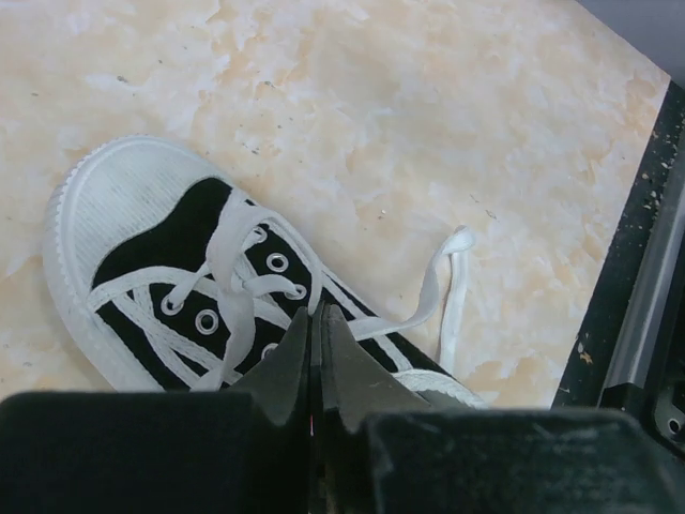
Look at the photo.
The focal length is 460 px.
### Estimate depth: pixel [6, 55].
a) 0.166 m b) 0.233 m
b

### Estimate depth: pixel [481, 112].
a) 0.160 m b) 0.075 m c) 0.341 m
c

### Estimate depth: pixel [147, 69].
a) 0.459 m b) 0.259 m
b

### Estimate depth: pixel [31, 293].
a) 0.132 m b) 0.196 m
b

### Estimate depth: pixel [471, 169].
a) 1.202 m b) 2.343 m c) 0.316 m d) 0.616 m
c

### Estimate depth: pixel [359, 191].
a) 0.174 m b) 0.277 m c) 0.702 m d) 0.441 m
b

